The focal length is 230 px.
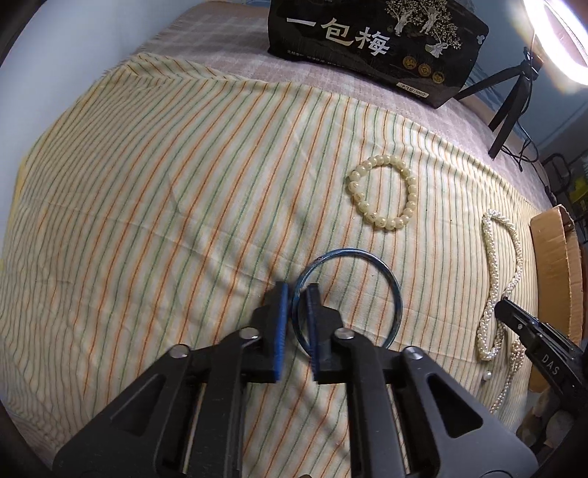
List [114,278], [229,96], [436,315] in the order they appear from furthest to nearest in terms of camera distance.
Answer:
[229,96] → [436,315] → [114,278]

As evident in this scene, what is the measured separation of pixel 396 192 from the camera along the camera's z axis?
0.154m

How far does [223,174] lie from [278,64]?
152 mm

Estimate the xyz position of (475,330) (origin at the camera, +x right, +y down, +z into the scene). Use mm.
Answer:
(150, 81, 129)

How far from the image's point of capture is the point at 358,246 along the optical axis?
5.30 inches

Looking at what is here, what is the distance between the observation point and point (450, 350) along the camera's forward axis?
0.396ft

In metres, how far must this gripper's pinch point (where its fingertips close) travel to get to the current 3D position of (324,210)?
0.052

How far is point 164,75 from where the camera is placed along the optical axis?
0.505 ft

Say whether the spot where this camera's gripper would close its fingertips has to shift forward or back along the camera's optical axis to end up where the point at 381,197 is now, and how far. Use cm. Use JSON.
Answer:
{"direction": "forward", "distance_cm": 1.9}

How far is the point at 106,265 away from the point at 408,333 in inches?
7.56

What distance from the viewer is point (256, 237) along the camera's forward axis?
0.124 m

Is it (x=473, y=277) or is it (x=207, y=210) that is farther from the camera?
(x=473, y=277)

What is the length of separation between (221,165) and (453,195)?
0.194m

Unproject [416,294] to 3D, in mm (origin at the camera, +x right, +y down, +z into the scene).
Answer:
(81, 42, 131)

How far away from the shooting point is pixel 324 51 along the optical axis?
18.4 cm

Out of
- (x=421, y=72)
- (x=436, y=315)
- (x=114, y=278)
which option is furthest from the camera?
(x=421, y=72)

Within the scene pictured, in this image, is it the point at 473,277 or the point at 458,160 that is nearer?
the point at 473,277

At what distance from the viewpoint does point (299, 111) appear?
16.1cm

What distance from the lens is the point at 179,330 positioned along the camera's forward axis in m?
0.100

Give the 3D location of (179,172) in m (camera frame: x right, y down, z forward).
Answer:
(-0.072, -0.037, 0.126)

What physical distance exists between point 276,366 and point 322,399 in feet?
0.212

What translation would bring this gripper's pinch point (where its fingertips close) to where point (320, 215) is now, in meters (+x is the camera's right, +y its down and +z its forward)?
(0.016, -0.045, 0.005)

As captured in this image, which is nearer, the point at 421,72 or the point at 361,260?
the point at 361,260

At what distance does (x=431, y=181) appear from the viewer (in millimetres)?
167

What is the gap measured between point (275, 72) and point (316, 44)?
0.059 metres

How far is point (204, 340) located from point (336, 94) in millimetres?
213

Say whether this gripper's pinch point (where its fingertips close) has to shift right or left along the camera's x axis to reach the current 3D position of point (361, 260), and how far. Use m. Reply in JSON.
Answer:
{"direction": "right", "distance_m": 0.040}
